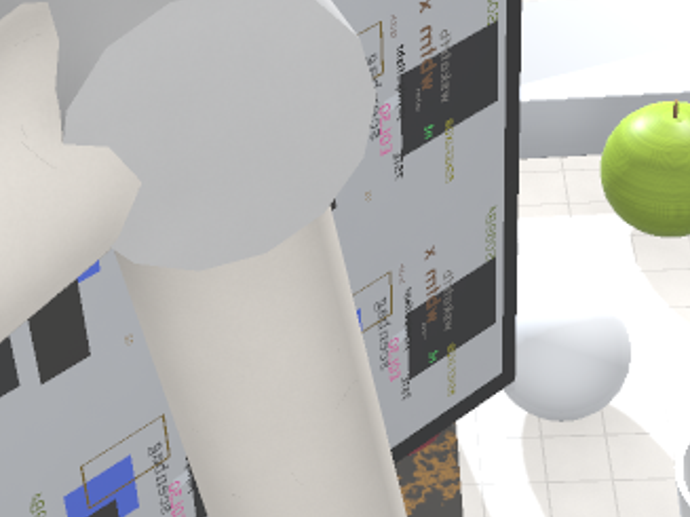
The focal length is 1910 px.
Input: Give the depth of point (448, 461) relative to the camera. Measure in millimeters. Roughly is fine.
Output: 930
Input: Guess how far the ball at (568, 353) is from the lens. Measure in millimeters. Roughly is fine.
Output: 903
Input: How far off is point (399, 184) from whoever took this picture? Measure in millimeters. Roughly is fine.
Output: 724
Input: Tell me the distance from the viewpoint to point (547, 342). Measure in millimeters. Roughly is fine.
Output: 905
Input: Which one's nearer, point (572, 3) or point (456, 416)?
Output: point (456, 416)
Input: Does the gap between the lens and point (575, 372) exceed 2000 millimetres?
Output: no
